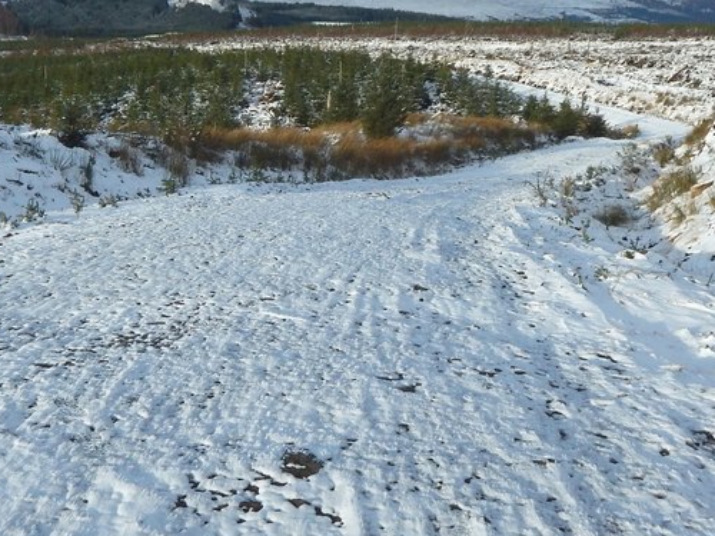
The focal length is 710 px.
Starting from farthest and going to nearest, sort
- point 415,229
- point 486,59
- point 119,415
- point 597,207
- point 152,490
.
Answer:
point 486,59
point 597,207
point 415,229
point 119,415
point 152,490

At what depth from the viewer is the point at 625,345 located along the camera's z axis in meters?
5.37

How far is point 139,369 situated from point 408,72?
31.0 meters

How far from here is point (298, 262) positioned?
7.46m

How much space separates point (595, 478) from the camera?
3553 mm

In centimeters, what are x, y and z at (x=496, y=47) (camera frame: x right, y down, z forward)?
(1079, -1739, 5634)

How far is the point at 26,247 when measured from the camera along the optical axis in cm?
784

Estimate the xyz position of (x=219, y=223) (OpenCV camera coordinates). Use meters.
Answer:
(-1.89, -0.61, 9.48)

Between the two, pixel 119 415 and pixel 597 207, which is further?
pixel 597 207

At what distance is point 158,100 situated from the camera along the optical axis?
28.1 meters

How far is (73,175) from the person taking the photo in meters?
13.7

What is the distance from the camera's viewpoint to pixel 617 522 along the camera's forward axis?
3214 mm

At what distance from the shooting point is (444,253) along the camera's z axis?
811 cm

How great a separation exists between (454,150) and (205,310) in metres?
17.5

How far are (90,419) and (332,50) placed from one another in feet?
148

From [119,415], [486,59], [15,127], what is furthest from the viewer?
[486,59]

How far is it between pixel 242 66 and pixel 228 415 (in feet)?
122

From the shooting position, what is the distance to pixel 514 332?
5603 millimetres

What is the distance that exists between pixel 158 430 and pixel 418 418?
145 cm

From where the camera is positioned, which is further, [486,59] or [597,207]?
[486,59]

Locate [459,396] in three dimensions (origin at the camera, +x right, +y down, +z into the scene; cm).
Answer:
(60, 77, 437)

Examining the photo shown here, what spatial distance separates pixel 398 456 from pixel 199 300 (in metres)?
2.93
